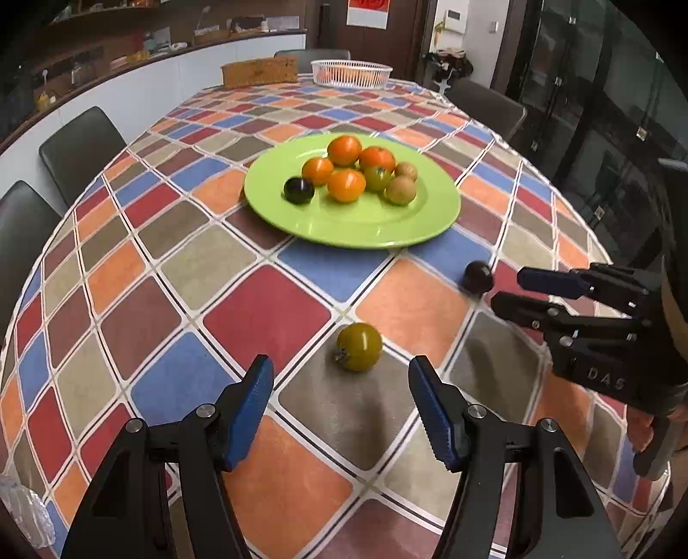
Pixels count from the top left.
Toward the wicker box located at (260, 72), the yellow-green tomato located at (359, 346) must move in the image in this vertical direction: up.
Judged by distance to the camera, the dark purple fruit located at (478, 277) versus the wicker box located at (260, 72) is closer.
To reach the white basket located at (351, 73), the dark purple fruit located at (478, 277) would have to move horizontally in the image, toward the left.
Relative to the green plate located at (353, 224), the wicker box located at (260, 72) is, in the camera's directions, 0.272 meters to the left, 0.659 meters up and 0.393 meters forward.
